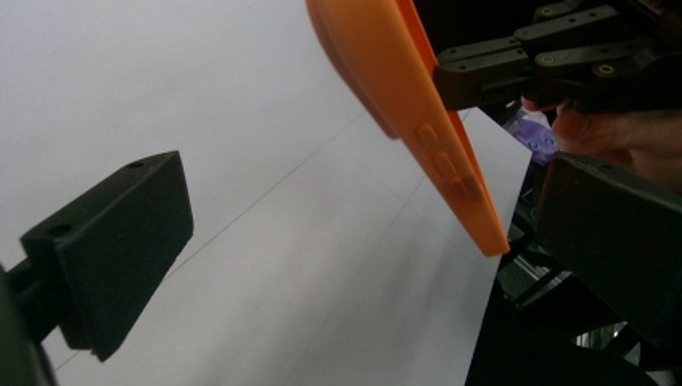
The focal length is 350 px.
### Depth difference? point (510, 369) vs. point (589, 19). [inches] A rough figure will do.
5 in

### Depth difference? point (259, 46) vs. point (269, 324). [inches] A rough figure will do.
5 in

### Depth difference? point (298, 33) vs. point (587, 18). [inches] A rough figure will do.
9 in

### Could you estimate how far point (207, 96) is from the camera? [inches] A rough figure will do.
11 in

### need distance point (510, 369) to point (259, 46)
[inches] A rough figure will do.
15 in

